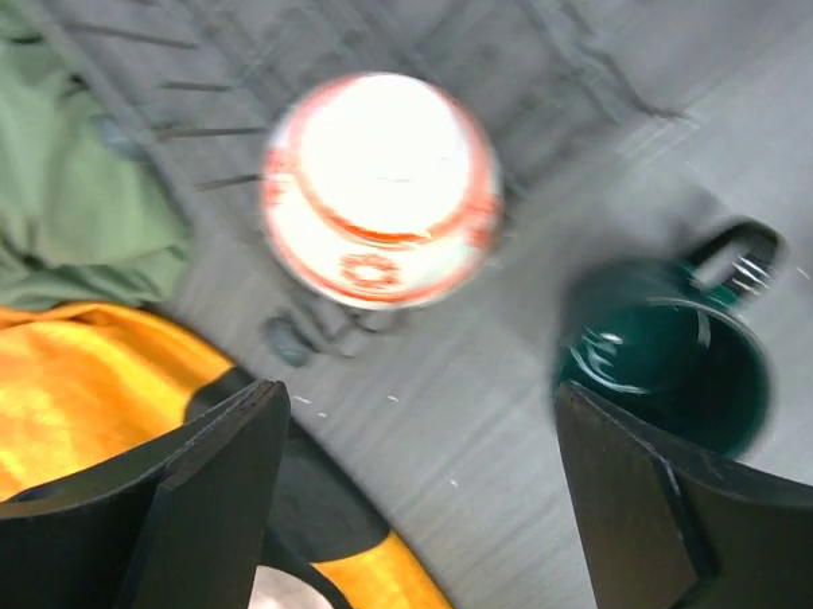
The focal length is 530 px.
Of the two sideways gaps around the dish rack seen at 193,77, is the gap to the left border the larger one?
Answer:
No.
If someone said the camera shows the mug seen at 656,342 on the gripper's left, would you disagree or agree?
Answer:
Disagree.
Someone who gets it wrong says the mug seen at 656,342 is on which side of the gripper in the camera view, right or left?
Answer:
Left.
